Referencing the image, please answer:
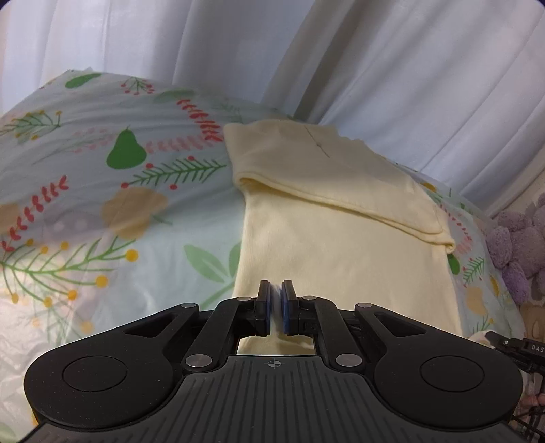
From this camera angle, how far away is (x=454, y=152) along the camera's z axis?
557 mm

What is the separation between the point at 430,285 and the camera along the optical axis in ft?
1.142

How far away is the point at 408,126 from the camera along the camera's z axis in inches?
20.93

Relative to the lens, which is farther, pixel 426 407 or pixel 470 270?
pixel 470 270

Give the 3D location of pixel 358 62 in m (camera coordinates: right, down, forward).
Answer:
(0.175, -0.335, 0.421)

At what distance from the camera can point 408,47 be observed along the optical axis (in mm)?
369

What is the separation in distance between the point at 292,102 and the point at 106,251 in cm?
46.2

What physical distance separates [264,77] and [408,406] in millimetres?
531

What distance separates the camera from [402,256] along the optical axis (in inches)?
14.36

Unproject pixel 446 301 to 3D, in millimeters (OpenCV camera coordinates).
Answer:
(291, 125, 342)

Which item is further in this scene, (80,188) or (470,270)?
(470,270)

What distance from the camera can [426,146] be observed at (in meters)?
0.565

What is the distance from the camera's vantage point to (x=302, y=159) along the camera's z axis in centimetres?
39.6

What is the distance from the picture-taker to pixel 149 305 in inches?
8.26

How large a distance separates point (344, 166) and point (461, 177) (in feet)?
1.545

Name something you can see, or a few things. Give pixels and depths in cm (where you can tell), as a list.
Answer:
- purple plush toy [518, 245]
- pale yellow garment [341, 245]: 32.9 cm
- floral bedsheet [102, 191]: 25.8 cm

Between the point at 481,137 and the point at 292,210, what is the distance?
60.8cm

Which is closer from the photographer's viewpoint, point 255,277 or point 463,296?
point 255,277
